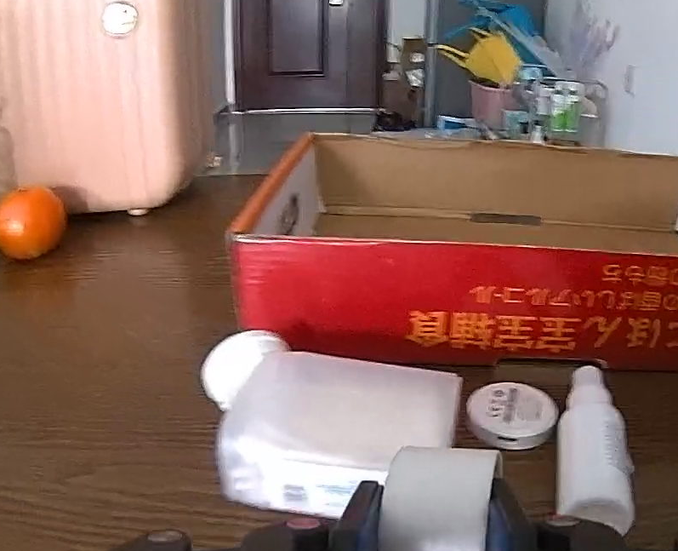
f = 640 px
Operator: Which is the far one, the spot at x=127, y=404 or the spot at x=546, y=138?
Robot: The spot at x=546, y=138
Operator: Camera distance of the spot at x=421, y=333, in inches?
Robot: Around 12 inches
Operator: How far is the spot at x=546, y=138 to the spot at x=646, y=94, in inches?
Robot: Around 15 inches
Operator: Where along the depth axis is the spot at x=67, y=59, counting from the camera, in inches?
Robot: Around 19 inches
